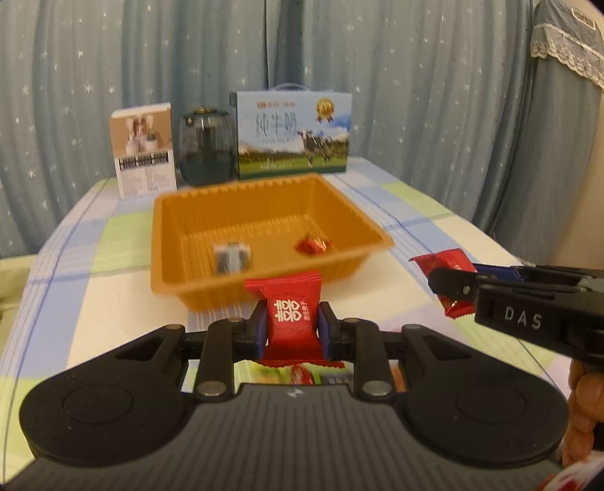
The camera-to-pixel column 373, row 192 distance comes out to 23.9 in.
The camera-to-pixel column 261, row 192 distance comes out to 17.4 in.
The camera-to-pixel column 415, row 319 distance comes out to 12.0 in.
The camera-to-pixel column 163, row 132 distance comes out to 20.0 in.
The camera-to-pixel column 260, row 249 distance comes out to 16.0 in.
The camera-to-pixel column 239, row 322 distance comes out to 4.1 in.
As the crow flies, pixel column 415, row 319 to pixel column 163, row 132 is 22.1 in.
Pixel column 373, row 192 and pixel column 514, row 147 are 44.5 in apart.
